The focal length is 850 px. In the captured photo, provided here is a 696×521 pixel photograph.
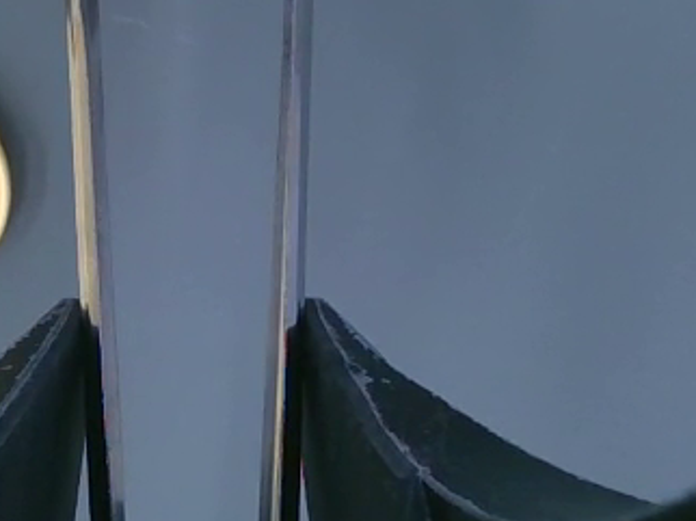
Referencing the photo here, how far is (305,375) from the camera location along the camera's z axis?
0.428 ft

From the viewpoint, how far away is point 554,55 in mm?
282

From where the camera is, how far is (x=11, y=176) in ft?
0.858

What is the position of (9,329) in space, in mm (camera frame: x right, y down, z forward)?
(-115, 24, 278)

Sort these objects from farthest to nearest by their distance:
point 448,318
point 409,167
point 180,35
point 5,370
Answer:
point 448,318 > point 409,167 > point 180,35 > point 5,370

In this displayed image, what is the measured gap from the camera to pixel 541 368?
0.318 m

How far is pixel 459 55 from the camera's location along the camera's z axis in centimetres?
27.6

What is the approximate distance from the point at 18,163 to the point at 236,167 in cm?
7.1

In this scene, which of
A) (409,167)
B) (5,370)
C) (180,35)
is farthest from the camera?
(409,167)

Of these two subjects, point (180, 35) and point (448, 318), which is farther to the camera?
point (448, 318)

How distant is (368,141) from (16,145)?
0.376 ft

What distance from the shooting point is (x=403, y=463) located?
0.083 metres

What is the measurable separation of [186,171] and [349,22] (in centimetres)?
7.0

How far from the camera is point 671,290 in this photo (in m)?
0.317

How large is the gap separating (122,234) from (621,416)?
0.192 metres

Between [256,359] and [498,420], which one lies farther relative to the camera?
[498,420]

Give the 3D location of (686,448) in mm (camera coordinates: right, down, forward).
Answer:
(123, 69, 340)

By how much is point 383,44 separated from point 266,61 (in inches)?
1.48

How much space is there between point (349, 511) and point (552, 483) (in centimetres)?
2.8

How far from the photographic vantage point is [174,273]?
0.282 m

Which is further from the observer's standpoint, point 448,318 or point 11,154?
point 448,318

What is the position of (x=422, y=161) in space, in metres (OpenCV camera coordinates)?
(0.024, -0.033, 0.285)

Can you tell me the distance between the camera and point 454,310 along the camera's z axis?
30.5 cm
